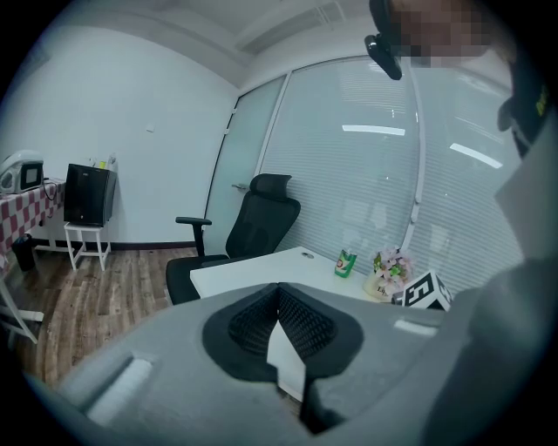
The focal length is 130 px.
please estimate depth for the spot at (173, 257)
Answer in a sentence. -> The spot at (173, 257) sits 1.366 m from the camera.
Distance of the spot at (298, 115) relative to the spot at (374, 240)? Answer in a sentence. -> The spot at (298, 115) lies at a distance from the spot at (374, 240) of about 1.049 m.
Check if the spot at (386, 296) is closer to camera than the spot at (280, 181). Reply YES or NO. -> YES
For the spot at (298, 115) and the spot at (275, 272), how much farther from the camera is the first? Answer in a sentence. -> Relative to the camera, the spot at (298, 115) is deeper than the spot at (275, 272) by 0.464 m.
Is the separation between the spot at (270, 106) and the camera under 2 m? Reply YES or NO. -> YES
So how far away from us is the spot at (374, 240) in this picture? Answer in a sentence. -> The distance between the lens and the spot at (374, 240) is 0.595 m.
